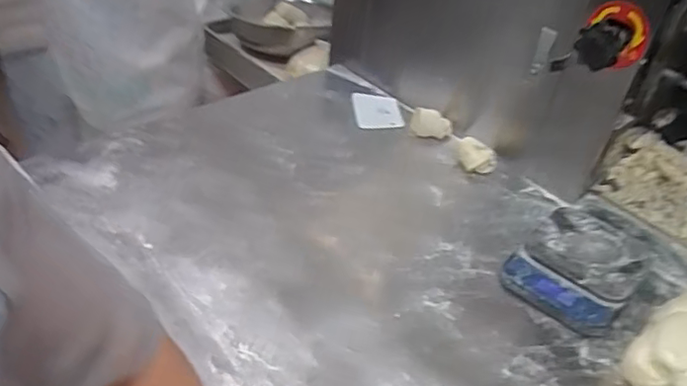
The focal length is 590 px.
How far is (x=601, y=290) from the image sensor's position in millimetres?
786

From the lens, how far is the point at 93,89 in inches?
62.05

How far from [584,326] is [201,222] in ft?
1.773

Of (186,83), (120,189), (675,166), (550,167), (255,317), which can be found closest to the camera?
(255,317)

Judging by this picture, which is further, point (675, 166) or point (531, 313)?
point (675, 166)

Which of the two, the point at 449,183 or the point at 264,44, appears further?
the point at 264,44

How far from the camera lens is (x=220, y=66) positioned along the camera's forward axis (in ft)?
6.090

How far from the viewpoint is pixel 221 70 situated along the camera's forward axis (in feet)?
6.112

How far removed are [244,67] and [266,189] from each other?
932 millimetres

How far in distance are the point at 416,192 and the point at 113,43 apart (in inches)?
39.07

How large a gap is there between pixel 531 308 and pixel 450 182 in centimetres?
30.3

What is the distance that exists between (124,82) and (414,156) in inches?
34.53

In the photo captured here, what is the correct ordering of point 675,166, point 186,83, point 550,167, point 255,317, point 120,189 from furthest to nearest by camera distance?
point 186,83 → point 550,167 → point 675,166 → point 120,189 → point 255,317

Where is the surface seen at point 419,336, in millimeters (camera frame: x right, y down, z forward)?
(94, 178, 726)

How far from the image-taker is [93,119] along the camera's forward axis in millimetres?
1672

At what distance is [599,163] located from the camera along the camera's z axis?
38.58 inches

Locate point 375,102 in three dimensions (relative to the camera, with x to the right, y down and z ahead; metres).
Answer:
(0.062, -0.178, 1.189)

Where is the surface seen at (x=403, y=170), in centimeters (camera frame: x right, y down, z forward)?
(10.2, -3.7, 101.6)

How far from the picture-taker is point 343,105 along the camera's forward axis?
1173 mm

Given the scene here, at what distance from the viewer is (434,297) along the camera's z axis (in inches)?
30.94

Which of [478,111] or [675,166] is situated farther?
[478,111]

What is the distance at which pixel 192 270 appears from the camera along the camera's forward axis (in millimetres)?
764

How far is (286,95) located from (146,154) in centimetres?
33.6
